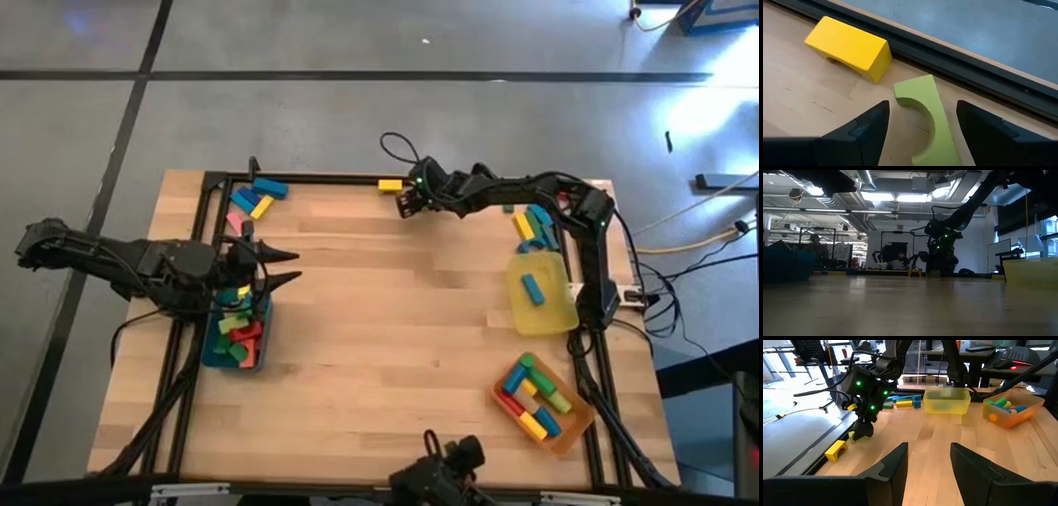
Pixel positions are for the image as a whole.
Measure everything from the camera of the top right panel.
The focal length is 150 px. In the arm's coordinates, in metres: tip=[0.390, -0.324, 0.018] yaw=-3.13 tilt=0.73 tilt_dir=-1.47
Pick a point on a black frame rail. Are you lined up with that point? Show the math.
Black frame rail: at (947, 65)
Going straight down, the gripper lands at: (924, 107)
Gap right in the picture: about 0.019 m
Gap up in the picture: about 0.033 m
Picture right, in the arm's axes = (cos(yaw), sin(yaw)) = (cos(-3.13), sin(-3.13)) = (-1.000, -0.012)
Picture up, in the arm's axes = (-sin(yaw), cos(yaw)) = (0.012, -1.000)
Move = gap right * picture right + gap up * picture up = 0.019 * (-1.000, -0.012) + 0.033 * (0.012, -1.000) = (-0.019, -0.033) m
Target = tip + move = (0.390, -0.324) + (-0.019, -0.033) = (0.371, -0.357) m
Length of the move = sqrt((-0.019)^2 + (-0.033)^2) = 0.038 m
Lined up (within 0.02 m)? 0.038 >= 0.02, so no
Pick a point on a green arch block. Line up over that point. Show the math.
Green arch block: at (917, 93)
Going straight down, the gripper lands at: (924, 107)
Gap right in the picture: about -0.005 m
Gap up in the picture: about 0.007 m
Picture right, in the arm's axes = (cos(yaw), sin(yaw)) = (cos(-3.13), sin(-3.13)) = (-1.000, -0.012)
Picture up, in the arm's axes = (-sin(yaw), cos(yaw)) = (0.012, -1.000)
Move = gap right * picture right + gap up * picture up = -0.005 * (-1.000, -0.012) + 0.007 * (0.012, -1.000) = (0.005, -0.007) m
Target = tip + move = (0.390, -0.324) + (0.005, -0.007) = (0.395, -0.331) m
Length of the move = sqrt(0.005^2 + (-0.007)^2) = 0.009 m
Lined up before moving (within 0.02 m)? 0.009 < 0.02, so yes
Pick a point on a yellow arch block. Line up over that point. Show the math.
Yellow arch block: at (851, 48)
Going straight down, the gripper lands at: (924, 107)
Gap right in the picture: about -0.055 m
Gap up in the picture: about 0.043 m
Picture right, in the arm's axes = (cos(yaw), sin(yaw)) = (cos(-3.13), sin(-3.13)) = (-1.000, -0.012)
Picture up, in the arm's axes = (-sin(yaw), cos(yaw)) = (0.012, -1.000)
Move = gap right * picture right + gap up * picture up = -0.055 * (-1.000, -0.012) + 0.043 * (0.012, -1.000) = (0.056, -0.042) m
Target = tip + move = (0.390, -0.324) + (0.056, -0.042) = (0.446, -0.366) m
Length of the move = sqrt(0.056^2 + (-0.042)^2) = 0.070 m
Lined up before moving (within 0.02 m)? 0.070 >= 0.02, so no
